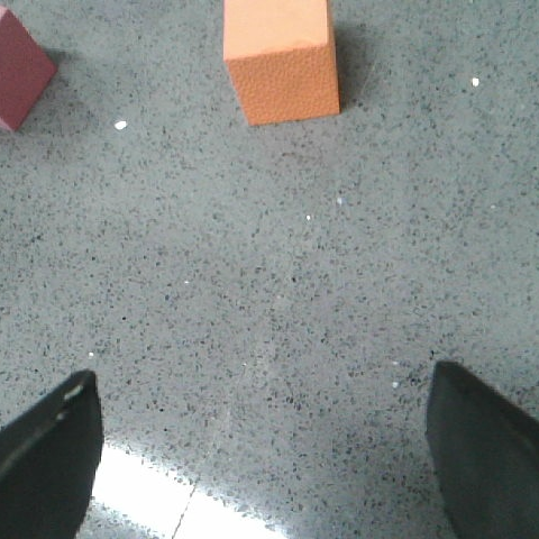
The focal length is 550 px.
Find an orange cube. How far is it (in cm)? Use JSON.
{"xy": [280, 47], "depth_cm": 30.6}
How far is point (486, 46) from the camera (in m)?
0.349
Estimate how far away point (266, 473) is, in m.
0.275
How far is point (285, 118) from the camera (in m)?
0.355
